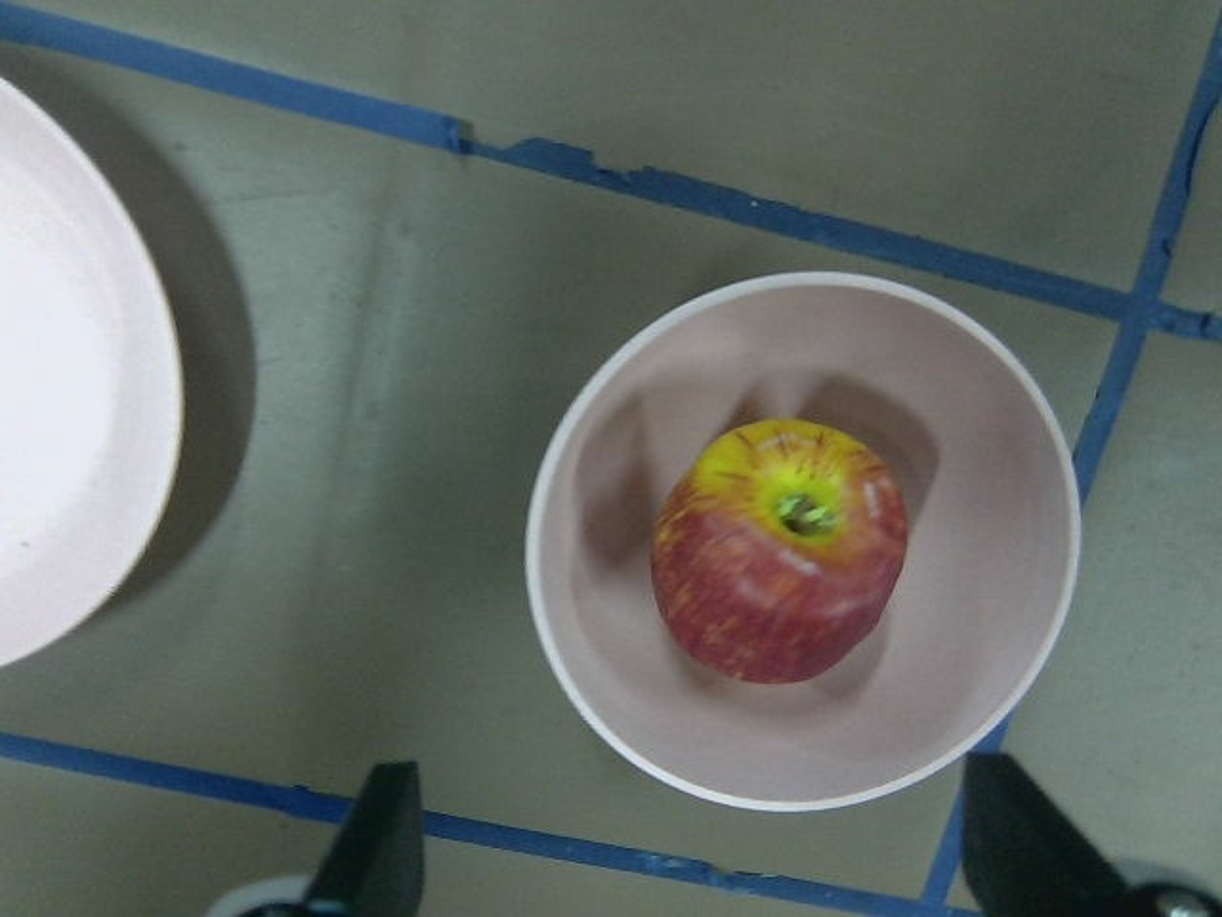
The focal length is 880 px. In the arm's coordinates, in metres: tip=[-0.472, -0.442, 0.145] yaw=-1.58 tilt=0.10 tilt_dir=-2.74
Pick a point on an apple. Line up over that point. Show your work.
Apple: pixel (778, 553)
Spot straight below the gripper: (636, 554)
Gap right in the image ≈ 0.036 m
Gap up in the image ≈ 0.015 m
Image right, in the arm's axes = (cos(yaw), sin(yaw)) = (cos(-1.58), sin(-1.58)) = (-0.009, -1.000)
Image up, in the arm's axes = (-sin(yaw), cos(yaw)) = (1.000, -0.009)
Move = gap right * image right + gap up * image up = 0.036 * (-0.009, -1.000) + 0.015 * (1.000, -0.009) = (0.015, -0.036) m
Target = tip + move = (-0.472, -0.442) + (0.015, -0.036) = (-0.457, -0.478) m
Length of the move = sqrt(0.015^2 + (-0.036)^2) = 0.039 m
Already lined up (within 0.02 m)? 0.039 >= 0.02, so no
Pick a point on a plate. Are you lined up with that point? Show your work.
Plate: pixel (90, 373)
Spot straight below the gripper: (636, 554)
Gap right in the image ≈ -0.174 m
Gap up in the image ≈ 0.062 m
Image right, in the arm's axes = (cos(yaw), sin(yaw)) = (cos(-1.58), sin(-1.58)) = (-0.009, -1.000)
Image up, in the arm's axes = (-sin(yaw), cos(yaw)) = (1.000, -0.009)
Move = gap right * image right + gap up * image up = -0.174 * (-0.009, -1.000) + 0.062 * (1.000, -0.009) = (0.064, 0.173) m
Target = tip + move = (-0.472, -0.442) + (0.064, 0.173) = (-0.408, -0.269) m
Length of the move = sqrt(0.064^2 + 0.173^2) = 0.184 m
Lined up (within 0.02 m)? 0.184 >= 0.02, so no
